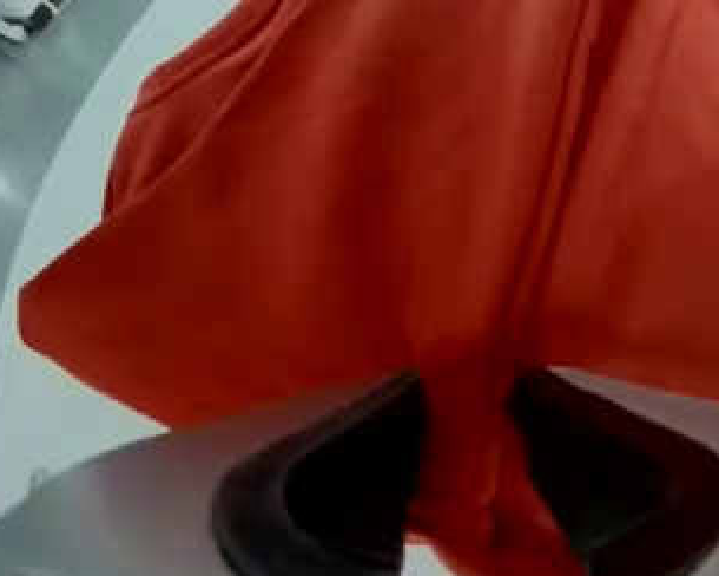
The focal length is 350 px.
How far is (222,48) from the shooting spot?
0.144 metres

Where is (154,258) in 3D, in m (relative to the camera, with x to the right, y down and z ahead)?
(-0.078, -0.008, 0.136)

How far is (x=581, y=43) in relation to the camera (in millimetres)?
98

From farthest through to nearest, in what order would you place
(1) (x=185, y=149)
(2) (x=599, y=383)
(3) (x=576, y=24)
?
(1) (x=185, y=149)
(3) (x=576, y=24)
(2) (x=599, y=383)

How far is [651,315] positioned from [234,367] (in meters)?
0.140

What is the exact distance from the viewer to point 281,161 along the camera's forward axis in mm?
128

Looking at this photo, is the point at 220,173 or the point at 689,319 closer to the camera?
the point at 689,319

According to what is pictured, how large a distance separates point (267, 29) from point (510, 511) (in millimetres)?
211

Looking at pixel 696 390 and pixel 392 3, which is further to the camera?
pixel 392 3

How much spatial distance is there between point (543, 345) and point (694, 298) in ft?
0.182

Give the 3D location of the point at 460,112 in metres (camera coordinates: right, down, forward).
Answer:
(0.034, -0.062, 0.113)

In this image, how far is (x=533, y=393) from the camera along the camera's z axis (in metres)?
0.087

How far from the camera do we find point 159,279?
0.443 feet

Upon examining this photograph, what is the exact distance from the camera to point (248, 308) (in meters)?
0.125

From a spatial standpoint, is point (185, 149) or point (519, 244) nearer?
point (519, 244)

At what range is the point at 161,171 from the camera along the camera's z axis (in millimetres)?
142

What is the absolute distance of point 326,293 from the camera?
11.5 cm

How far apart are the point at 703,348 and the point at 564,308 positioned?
0.174 feet

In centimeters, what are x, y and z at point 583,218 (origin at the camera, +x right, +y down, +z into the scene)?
(7.2, -2.0, 9.8)

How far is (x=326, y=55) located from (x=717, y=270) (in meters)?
0.172

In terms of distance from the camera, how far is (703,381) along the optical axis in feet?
0.289

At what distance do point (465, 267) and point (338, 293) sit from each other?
4.0 centimetres

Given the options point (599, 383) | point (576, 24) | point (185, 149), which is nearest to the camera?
point (599, 383)
